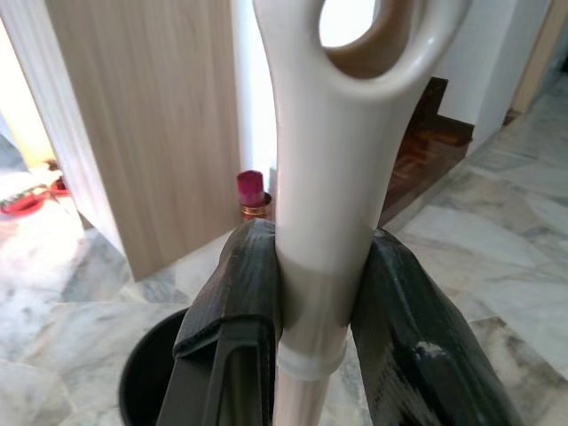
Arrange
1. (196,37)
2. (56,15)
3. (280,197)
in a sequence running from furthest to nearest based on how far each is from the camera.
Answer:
(196,37) → (56,15) → (280,197)

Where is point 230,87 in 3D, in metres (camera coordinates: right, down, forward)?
(-0.177, -0.391, 1.111)

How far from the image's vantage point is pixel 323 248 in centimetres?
7.1

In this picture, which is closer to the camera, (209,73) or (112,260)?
(209,73)

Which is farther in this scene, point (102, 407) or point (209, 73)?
point (209, 73)

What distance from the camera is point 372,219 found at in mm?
72

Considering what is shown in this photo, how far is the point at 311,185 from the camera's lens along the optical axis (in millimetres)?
65

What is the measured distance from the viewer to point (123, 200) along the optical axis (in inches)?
39.43

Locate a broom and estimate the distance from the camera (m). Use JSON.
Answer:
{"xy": [333, 133], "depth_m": 0.059}

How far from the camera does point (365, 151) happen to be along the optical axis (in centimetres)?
6.1

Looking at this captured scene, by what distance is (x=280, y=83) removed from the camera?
60 mm

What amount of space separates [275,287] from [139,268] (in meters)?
1.171

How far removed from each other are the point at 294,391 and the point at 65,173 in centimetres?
134.4

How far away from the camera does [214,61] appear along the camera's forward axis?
3.391ft

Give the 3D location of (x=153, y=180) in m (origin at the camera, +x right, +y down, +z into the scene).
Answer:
(-0.388, -0.096, 1.045)

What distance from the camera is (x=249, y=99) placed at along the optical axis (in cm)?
110.2

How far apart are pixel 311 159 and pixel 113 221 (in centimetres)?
108.1

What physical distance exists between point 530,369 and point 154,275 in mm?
1109
